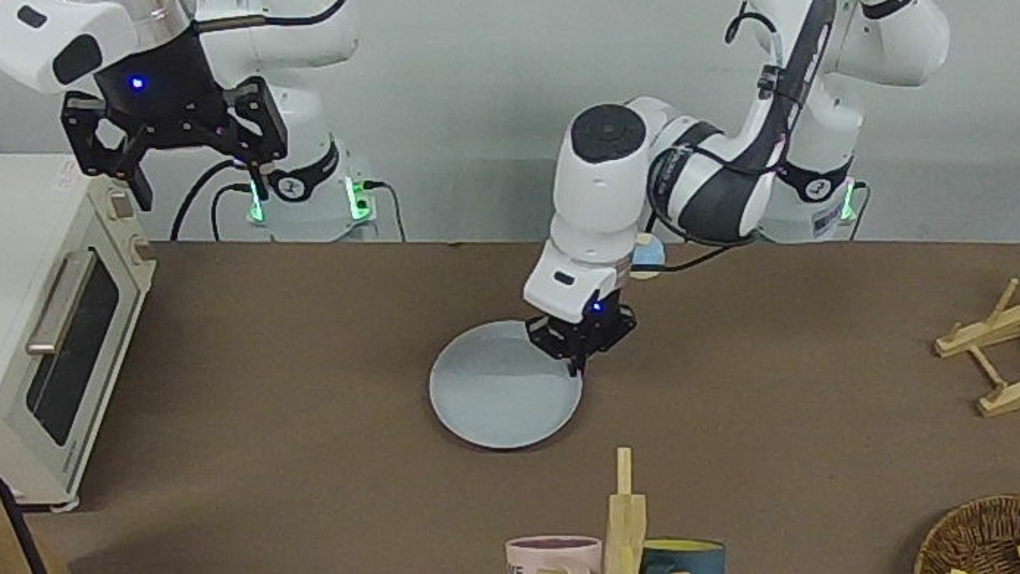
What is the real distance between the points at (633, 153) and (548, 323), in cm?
25.4
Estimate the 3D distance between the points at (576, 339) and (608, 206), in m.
0.22
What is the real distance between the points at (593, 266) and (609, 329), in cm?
16.5
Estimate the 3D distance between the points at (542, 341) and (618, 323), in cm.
9.3
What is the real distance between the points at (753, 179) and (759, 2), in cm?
16.3
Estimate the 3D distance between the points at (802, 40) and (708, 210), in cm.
17.2
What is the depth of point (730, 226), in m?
0.86
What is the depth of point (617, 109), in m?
0.82
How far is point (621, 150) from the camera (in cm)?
80.3
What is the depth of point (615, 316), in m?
1.03
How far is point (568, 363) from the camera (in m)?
1.08
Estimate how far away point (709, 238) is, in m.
0.88
